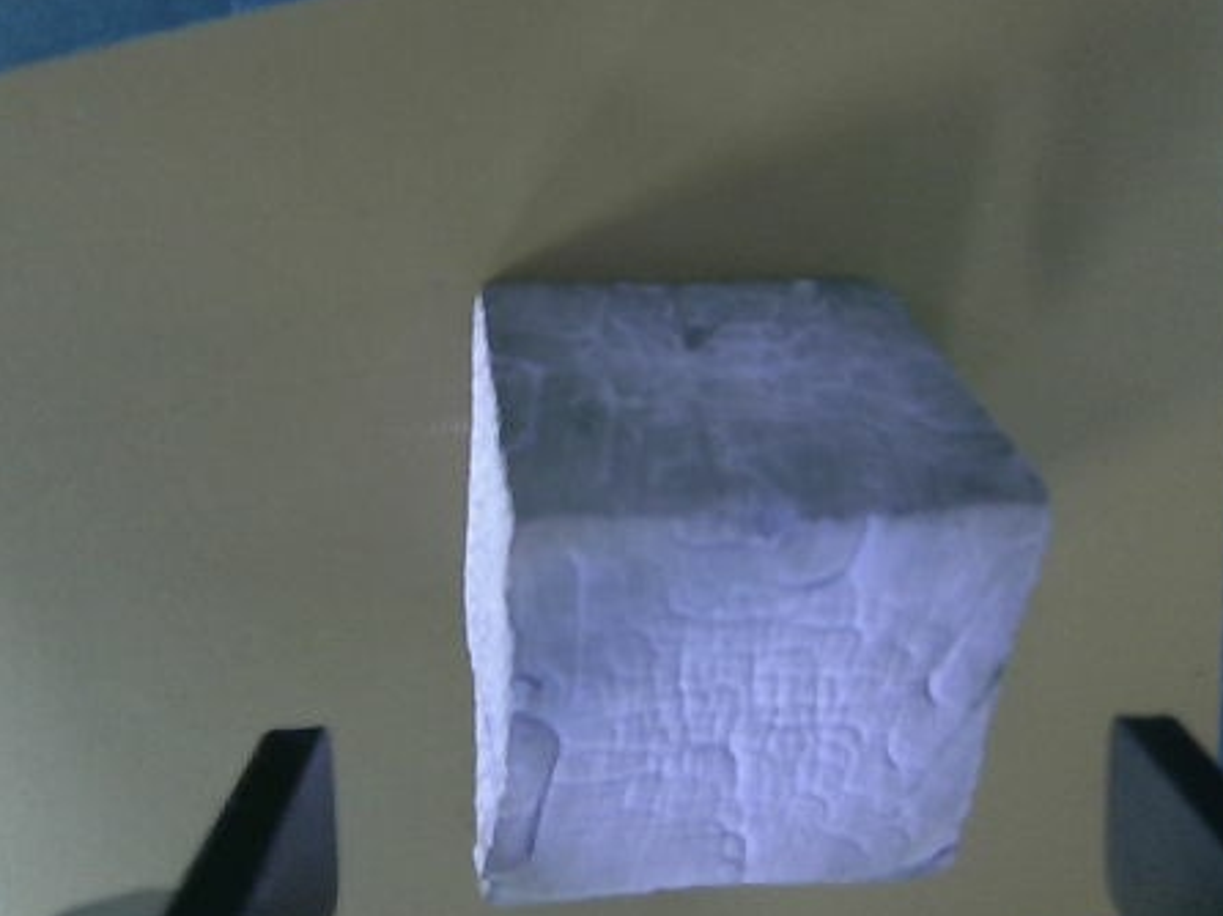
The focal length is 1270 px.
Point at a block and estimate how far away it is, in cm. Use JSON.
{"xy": [728, 580], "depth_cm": 13.9}
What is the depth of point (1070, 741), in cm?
24.8
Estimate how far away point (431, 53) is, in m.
0.170
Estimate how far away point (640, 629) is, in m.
0.140
